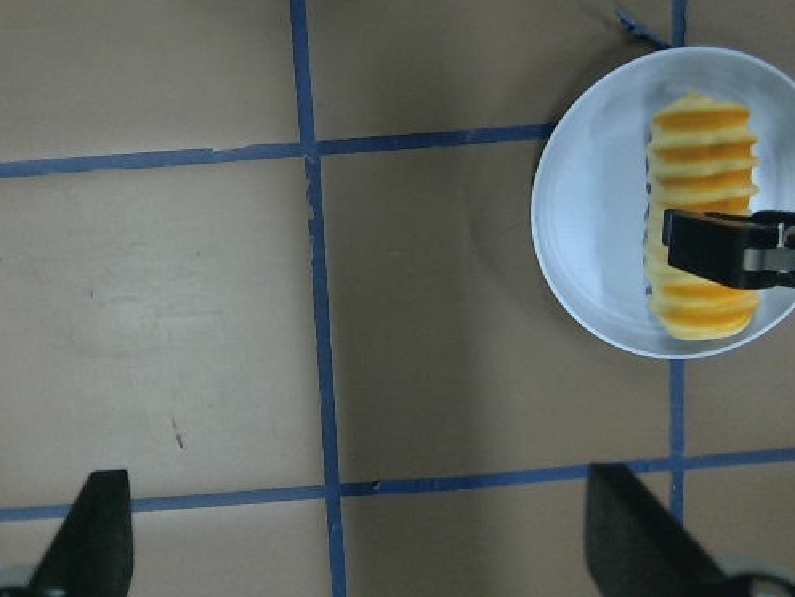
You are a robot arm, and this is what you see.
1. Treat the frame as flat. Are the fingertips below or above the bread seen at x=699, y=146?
The fingertips appear below the bread seen at x=699, y=146 in the frame.
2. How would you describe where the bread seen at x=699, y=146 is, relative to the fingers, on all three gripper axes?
0.227 m to the right, 0.065 m up and 0.296 m forward to reach the bread seen at x=699, y=146.
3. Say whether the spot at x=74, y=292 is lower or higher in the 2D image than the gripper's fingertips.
The spot at x=74, y=292 is higher in the 2D image.
